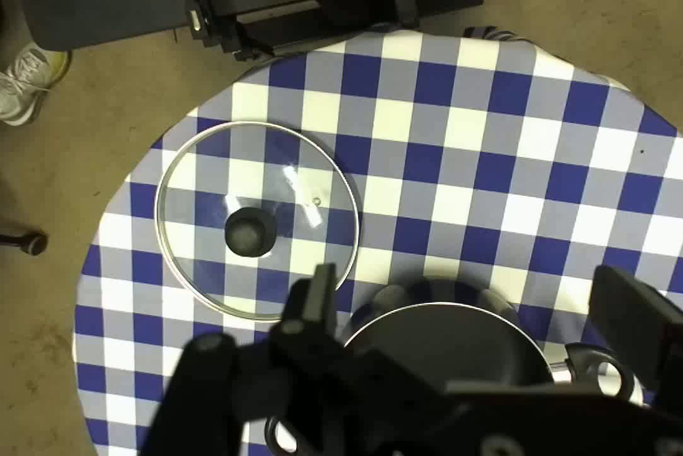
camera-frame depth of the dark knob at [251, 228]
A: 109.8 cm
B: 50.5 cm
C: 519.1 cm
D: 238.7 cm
B: 50.5 cm
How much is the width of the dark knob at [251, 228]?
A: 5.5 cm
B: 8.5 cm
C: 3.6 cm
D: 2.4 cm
A: 5.5 cm
